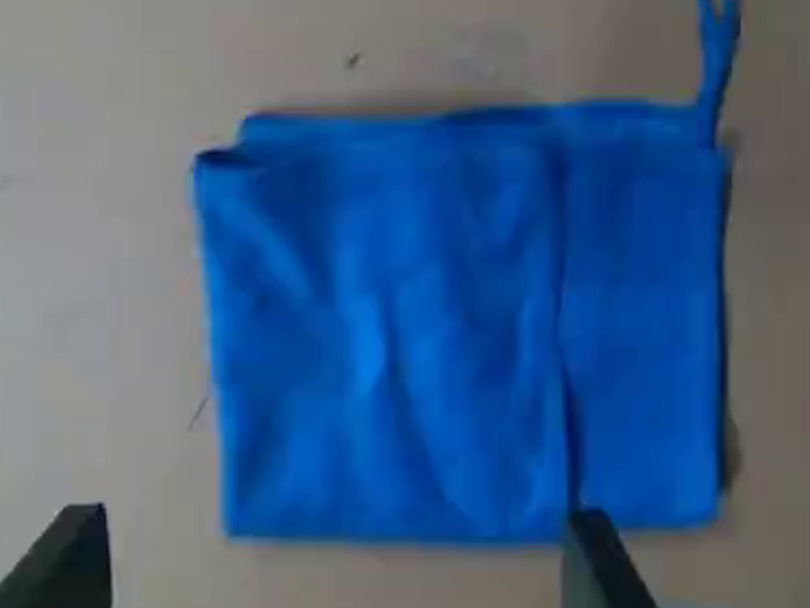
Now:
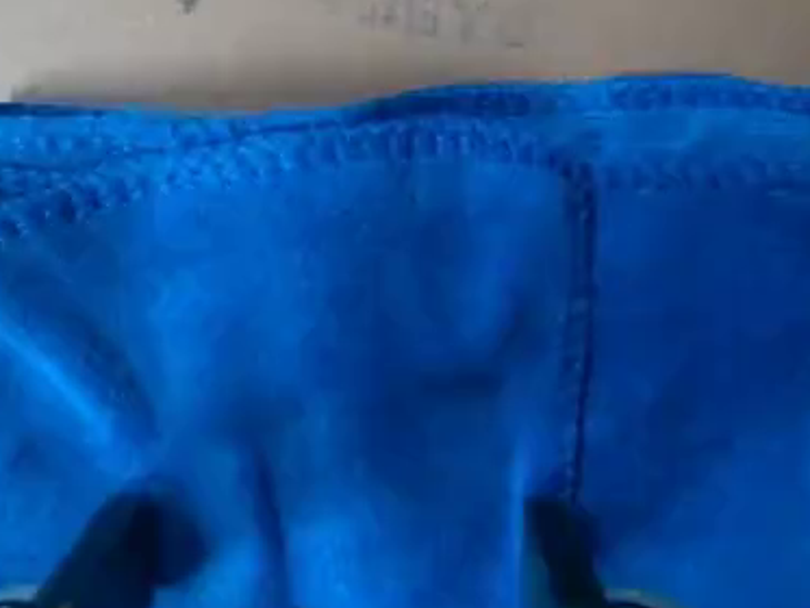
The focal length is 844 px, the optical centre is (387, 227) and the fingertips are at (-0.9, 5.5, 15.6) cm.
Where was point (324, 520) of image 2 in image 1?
[420, 336]
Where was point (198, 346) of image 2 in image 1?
[358, 240]
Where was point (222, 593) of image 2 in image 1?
[364, 376]
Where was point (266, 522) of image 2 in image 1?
[388, 337]
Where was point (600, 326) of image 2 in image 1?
[568, 228]
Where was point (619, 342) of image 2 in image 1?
[579, 241]
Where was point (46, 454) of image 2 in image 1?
[274, 299]
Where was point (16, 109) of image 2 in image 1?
[267, 117]
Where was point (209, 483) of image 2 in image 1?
[358, 314]
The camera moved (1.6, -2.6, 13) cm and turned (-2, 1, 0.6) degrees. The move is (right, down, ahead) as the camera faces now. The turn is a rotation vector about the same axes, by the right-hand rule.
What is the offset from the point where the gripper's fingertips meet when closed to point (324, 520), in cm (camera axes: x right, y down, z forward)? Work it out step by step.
Match in image 1: (420, 336)
Lens distortion: small
With the camera's turn undone = (420, 336) rotated by (2, -1, -0.6) degrees = (406, 306)
Shift in y = 306 − 520 = -214 px
Pixels from centre = 306 − 227 = 79 px
Depth = (focal length × move down − pixels from centre × move ahead) ÷ shift = (844 × (-2.6) − 79 × 13) ÷ (-214) = (-2194.4 − 1027) ÷ (-214) = -3221.4 ÷ (-214) = 15.1 cm
Right of the camera = (x − centre x) × depth ÷ focal length = (324 − 387) × 15.1 ÷ 844 = -1.1 cm
Down from the camera = (y − centre y) × depth ÷ focal length = (520 − 227) × 15.1 ÷ 844 = 5.2 cm
From the fingertips = (right, down, depth) − fingertips = (-1.1, 5.2, 15.1) − (-0.9, 5.5, 15.6) = (-0.2, -0.3, -0.5) cm
Would the fingertips close on that exact spot? yes
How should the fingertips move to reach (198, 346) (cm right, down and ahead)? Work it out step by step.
Match in image 1: (358, 240)
Lens distortion: small
With the camera's turn undone = (358, 240) rotated by (2, -1, -0.6) degrees = (343, 211)
Shift in x = 343 − 198 = 145 px
Pixels from centre = 343 − 387 = -44 px
Depth = (focal length × move right − pixels from centre × move ahead) ÷ shift = (844 × 1.6 − (-44) × 13) ÷ 145 = (1350.4 − (-572)) ÷ 145 = 1922.4 ÷ 145 = 13.3 cm
Right of the camera = (x − centre x) × depth ÷ focal length = (198 − 387) × 13.3 ÷ 844 = -3.0 cm
Down from the camera = (y − centre y) × depth ÷ focal length = (346 − 227) × 13.3 ÷ 844 = 1.9 cm
From the fingertips = (right, down, depth) − fingertips = (-3.0, 1.9, 13.3) − (-0.9, 5.5, 15.6) = (-2.1, -3.6, -2.3) cm
Would the fingertips close on that exact spot? no
